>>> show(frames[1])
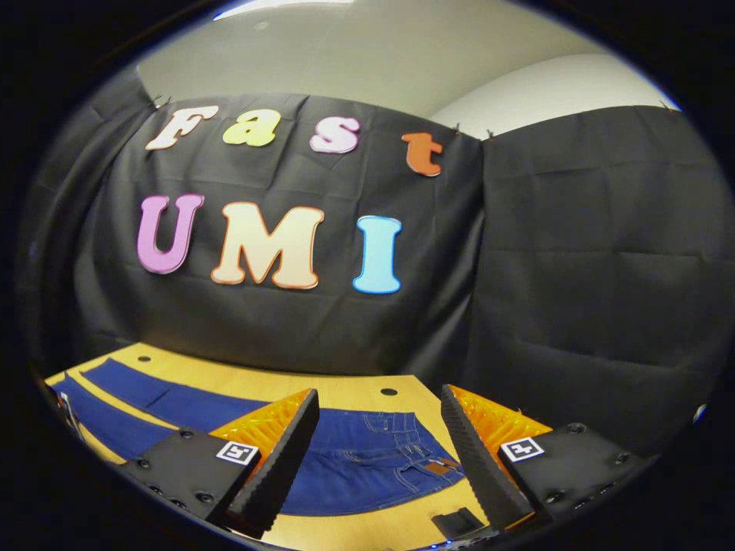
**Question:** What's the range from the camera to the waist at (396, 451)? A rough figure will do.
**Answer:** About 376 mm.

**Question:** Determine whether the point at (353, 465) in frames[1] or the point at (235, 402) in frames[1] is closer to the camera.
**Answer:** That would be the point at (353, 465) in frames[1].

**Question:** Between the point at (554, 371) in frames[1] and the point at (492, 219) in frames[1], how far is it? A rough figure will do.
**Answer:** The distance is about 690 mm.

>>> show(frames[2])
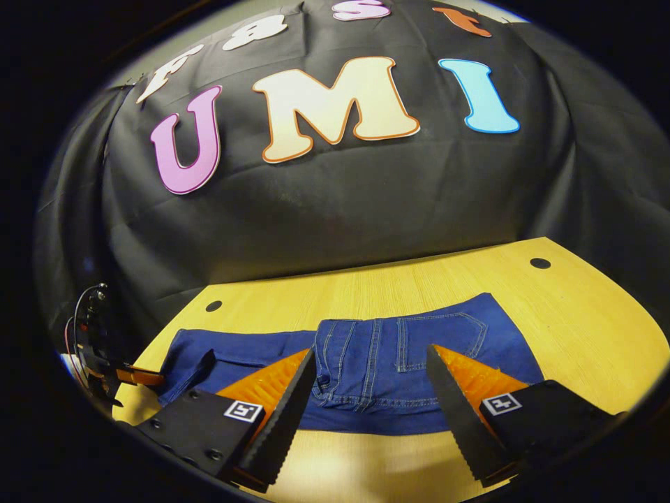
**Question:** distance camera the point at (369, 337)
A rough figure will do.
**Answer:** 302 mm from the camera.

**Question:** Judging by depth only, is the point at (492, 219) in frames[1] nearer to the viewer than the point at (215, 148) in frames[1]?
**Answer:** No

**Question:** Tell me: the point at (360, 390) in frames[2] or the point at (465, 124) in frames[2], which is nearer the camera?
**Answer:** The point at (360, 390) in frames[2].

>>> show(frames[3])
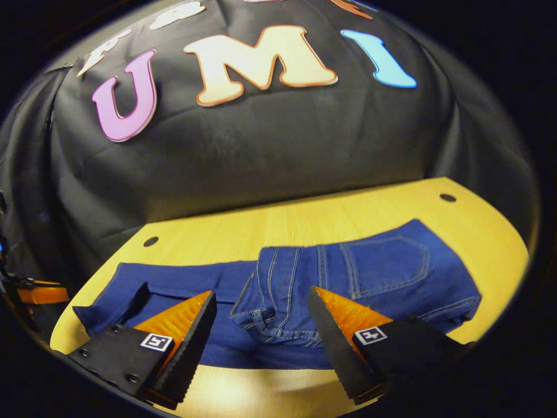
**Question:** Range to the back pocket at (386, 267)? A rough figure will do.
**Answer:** I'd estimate 203 mm.

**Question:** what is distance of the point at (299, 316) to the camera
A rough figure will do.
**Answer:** Looks like 174 mm.

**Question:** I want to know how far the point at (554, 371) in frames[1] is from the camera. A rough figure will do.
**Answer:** The camera is 589 mm from the point at (554, 371) in frames[1].

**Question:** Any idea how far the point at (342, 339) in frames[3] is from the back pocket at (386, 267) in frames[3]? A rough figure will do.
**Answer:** That's roughly 173 mm.

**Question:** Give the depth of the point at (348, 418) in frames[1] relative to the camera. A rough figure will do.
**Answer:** Roughly 510 mm.

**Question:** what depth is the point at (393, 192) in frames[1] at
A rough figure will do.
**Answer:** I'd say 798 mm.

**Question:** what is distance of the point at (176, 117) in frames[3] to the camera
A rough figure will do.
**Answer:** Looks like 375 mm.

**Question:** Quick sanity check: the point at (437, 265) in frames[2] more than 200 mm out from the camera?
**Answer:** Yes

